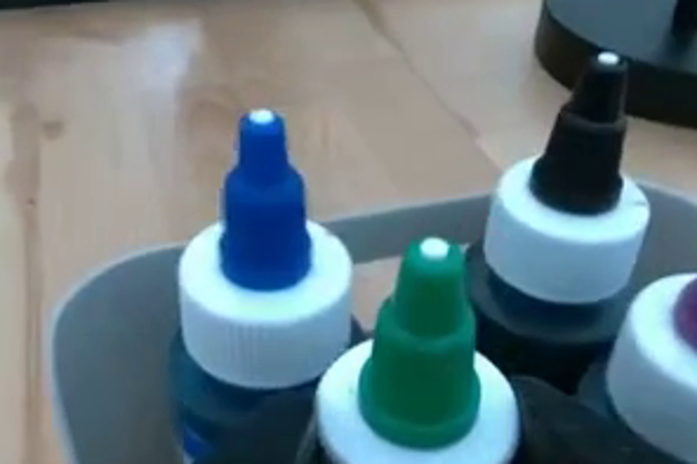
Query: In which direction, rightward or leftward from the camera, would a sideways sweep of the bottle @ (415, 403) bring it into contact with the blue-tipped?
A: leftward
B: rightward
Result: A
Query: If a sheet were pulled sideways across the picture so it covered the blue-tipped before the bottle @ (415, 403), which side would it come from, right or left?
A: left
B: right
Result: A
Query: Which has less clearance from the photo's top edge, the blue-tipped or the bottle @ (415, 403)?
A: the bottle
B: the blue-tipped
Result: B
